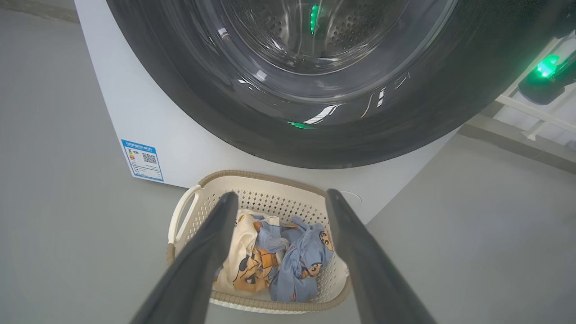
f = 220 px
Query: For this photo, is the washing machine door @ (203, 104) or the blue label @ (142, 160) closer to the camera?
Result: washing machine door
Query: Point (452, 38) and point (526, 234): which is further from the camera?
Result: point (526, 234)
Query: Estimate how far point (452, 38) lies from the washing machine door @ (203, 104) in the physical scene. [cm] Leave out the unit.
Result: 31.7
